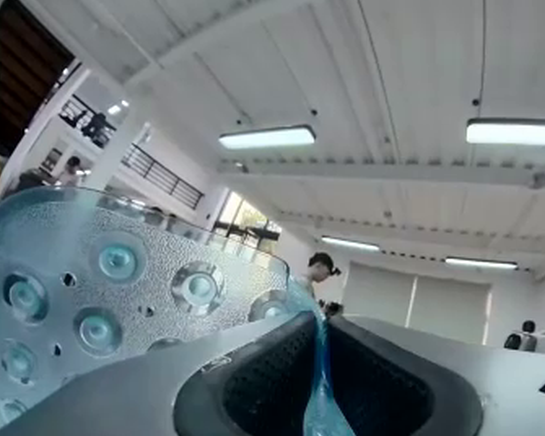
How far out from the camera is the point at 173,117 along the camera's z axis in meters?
3.229

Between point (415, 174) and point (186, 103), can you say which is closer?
point (415, 174)

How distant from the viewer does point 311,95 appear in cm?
202.9

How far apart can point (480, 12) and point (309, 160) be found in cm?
238.8

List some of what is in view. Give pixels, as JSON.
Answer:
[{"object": "mat", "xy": [95, 290]}]

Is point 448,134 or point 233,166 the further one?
point 233,166

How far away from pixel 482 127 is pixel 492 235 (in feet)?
9.339

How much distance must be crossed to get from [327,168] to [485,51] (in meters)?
2.069

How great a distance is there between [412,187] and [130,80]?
3.592 meters

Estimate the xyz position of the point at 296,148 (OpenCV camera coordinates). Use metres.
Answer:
(0.289, -0.850, 2.936)

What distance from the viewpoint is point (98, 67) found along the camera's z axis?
7.735ft

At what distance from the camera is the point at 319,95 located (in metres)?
1.992

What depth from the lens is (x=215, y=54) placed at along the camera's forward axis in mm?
1967

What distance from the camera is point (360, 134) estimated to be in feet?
7.383

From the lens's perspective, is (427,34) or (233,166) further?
(233,166)

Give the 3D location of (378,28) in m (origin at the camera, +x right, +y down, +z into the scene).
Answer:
(0.651, -1.233, 1.228)

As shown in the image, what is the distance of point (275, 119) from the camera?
2.544m

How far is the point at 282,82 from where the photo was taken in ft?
6.585
